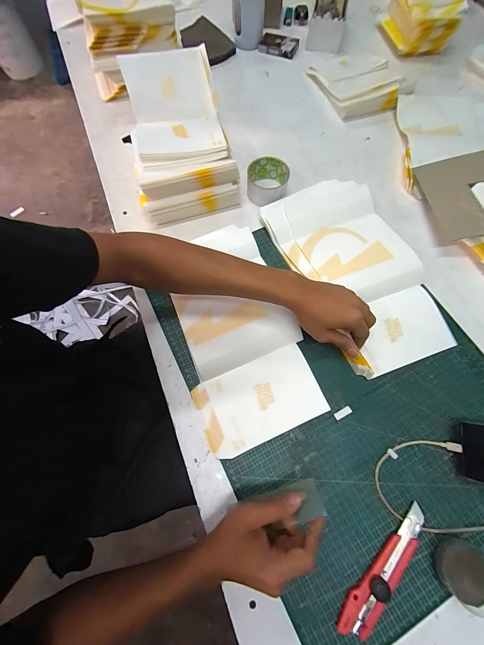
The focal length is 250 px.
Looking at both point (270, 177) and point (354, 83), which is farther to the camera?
point (354, 83)

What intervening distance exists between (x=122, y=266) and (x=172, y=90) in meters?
0.42

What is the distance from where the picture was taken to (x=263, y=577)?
250 mm

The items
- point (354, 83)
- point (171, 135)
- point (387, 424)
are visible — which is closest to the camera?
point (387, 424)

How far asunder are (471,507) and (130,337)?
627mm

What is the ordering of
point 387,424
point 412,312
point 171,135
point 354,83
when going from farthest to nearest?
point 354,83 > point 171,135 > point 412,312 > point 387,424

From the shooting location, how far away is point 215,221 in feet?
1.69

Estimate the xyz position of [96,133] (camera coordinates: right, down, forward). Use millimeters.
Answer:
(-353, -458, 616)

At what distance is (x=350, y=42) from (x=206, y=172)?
0.66m

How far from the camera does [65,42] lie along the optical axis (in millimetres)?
811

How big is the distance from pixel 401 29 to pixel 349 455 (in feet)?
3.35

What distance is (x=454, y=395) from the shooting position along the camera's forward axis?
392mm

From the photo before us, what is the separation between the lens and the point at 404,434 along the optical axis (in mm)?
370

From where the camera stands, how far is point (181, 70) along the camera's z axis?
507 mm

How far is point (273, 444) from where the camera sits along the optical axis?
36.4 centimetres

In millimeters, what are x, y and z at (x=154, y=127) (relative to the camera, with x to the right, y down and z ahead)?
(-175, -389, 506)

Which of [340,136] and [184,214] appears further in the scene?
[340,136]

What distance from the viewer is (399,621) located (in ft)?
0.98

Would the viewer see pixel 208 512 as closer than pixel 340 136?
Yes

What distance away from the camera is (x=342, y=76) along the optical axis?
0.65 meters

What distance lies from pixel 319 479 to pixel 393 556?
11.6 cm

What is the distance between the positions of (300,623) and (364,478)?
7.12 inches

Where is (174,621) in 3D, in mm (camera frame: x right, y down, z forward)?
(-214, 952, 794)
